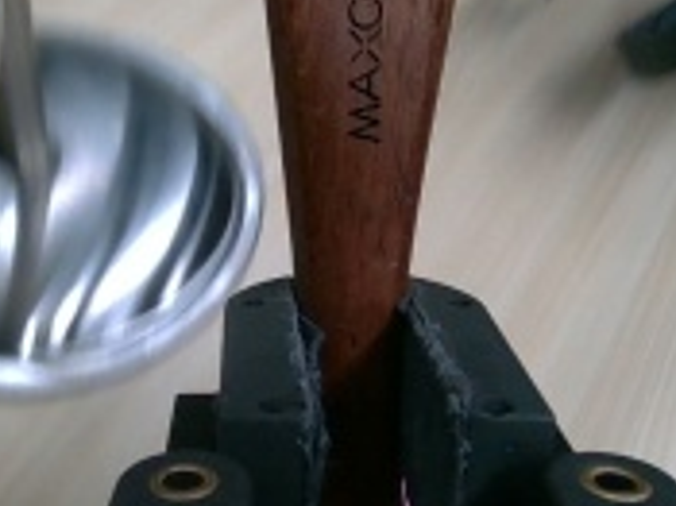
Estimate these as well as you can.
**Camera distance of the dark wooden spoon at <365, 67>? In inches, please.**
3.3 inches.

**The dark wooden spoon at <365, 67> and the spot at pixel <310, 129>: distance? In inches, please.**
Around 0.3 inches.

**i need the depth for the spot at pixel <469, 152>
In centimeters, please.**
It's about 30.9 centimeters away.

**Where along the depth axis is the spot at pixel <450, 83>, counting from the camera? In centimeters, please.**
33.1 centimeters, roughly.

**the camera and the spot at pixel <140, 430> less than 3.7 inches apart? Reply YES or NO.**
NO

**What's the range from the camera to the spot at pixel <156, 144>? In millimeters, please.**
280 millimeters, roughly.

